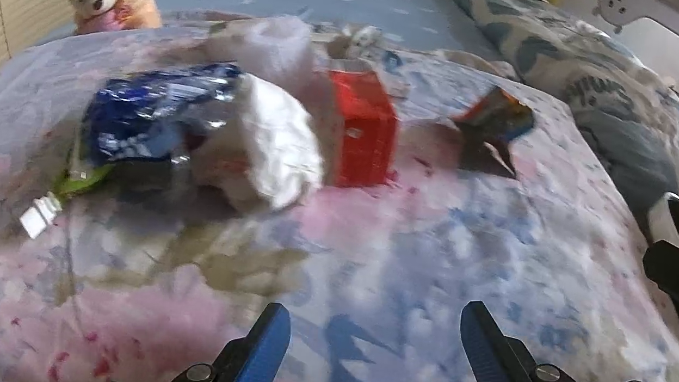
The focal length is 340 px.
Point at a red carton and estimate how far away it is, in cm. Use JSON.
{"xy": [362, 131], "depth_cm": 17.2}
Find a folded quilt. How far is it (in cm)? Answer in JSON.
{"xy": [606, 93], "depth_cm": 40.8}
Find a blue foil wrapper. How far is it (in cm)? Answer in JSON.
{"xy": [154, 119], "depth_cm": 13.0}
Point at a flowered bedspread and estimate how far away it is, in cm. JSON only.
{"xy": [388, 257], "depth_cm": 17.4}
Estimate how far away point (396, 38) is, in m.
0.62
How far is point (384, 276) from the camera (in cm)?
16.7
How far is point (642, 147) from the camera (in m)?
0.37
